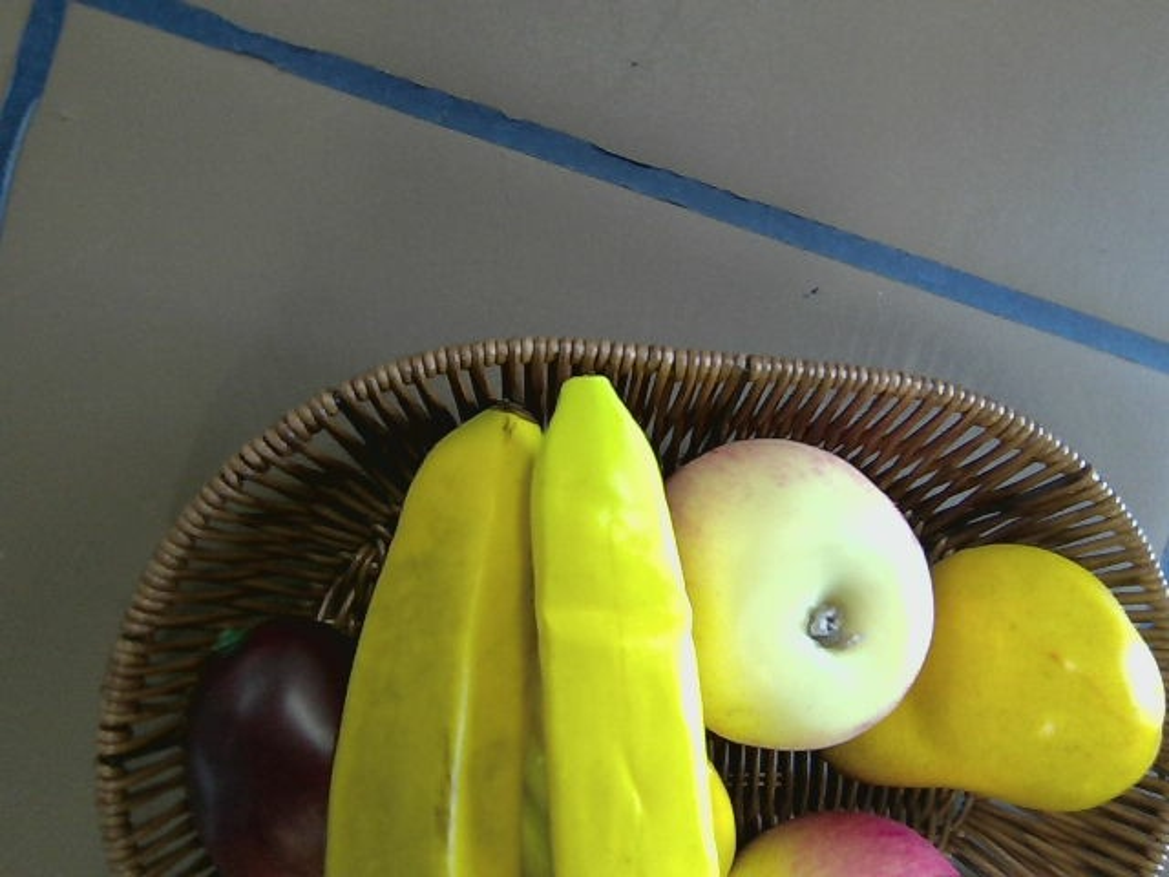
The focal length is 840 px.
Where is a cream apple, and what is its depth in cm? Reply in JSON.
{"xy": [806, 567], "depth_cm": 20.0}
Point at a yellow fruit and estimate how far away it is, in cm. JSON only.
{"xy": [1032, 707], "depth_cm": 21.0}
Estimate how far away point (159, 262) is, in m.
0.25
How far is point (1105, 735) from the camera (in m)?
0.21
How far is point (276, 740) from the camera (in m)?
0.21
